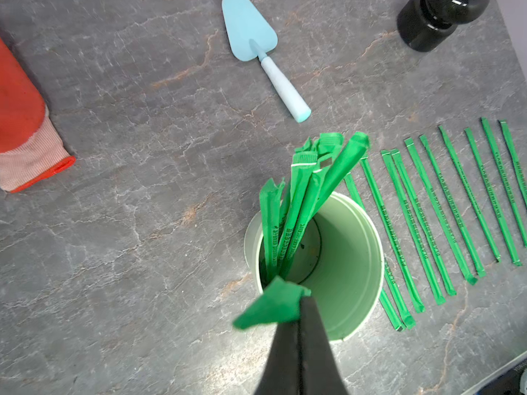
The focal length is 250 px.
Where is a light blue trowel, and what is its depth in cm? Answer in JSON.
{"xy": [252, 34], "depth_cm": 36.4}
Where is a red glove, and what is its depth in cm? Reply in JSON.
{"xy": [16, 126], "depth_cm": 27.9}
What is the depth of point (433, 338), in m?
0.368
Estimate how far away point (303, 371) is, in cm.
6.2
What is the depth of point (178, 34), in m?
0.349
